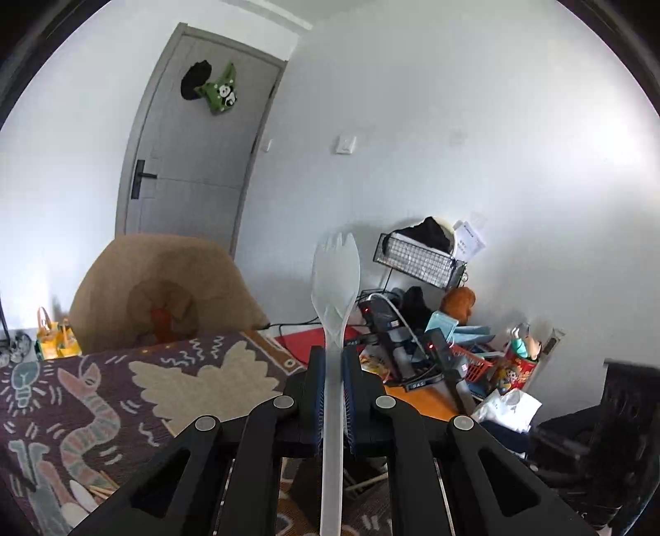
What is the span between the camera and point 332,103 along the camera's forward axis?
103.9cm

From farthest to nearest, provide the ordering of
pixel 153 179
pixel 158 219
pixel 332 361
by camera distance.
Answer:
pixel 158 219 > pixel 153 179 > pixel 332 361

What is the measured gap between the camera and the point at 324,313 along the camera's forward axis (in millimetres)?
127

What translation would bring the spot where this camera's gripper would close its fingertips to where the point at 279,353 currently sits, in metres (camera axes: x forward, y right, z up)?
(0.393, -0.113, -0.107)

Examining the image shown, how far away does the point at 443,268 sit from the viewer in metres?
0.63

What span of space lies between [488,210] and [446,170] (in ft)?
0.66

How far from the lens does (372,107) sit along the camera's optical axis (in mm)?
891

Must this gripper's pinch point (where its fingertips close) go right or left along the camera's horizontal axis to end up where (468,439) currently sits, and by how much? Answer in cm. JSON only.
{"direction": "right", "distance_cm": 3.9}

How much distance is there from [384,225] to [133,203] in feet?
4.54

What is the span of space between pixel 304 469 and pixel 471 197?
815mm

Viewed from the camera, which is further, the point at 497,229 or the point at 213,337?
the point at 497,229

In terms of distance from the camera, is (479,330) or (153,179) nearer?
(479,330)

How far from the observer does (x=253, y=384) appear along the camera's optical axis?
1.371ft

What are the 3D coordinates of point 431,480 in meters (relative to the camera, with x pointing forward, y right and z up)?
(0.043, 0.023, -0.045)

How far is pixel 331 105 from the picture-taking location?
1043 millimetres

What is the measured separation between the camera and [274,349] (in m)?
0.53

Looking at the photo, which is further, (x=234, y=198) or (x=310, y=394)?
(x=234, y=198)

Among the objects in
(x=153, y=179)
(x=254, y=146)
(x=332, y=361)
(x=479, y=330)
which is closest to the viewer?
(x=332, y=361)

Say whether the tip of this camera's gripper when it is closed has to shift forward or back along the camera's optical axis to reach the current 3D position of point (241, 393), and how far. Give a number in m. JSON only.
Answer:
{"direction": "forward", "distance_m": 0.256}

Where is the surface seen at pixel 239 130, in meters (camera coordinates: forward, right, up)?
(1.353, -0.609, 1.028)

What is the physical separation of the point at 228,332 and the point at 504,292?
2.505ft

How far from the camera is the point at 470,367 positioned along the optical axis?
0.60 metres

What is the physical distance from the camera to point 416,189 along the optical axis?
813 millimetres

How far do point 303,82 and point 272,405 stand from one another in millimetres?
1706

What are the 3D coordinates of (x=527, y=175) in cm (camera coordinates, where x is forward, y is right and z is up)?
(54.3, 59.0, 33.6)

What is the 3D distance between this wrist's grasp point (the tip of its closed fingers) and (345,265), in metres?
0.05

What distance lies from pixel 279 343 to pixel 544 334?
29.14 inches
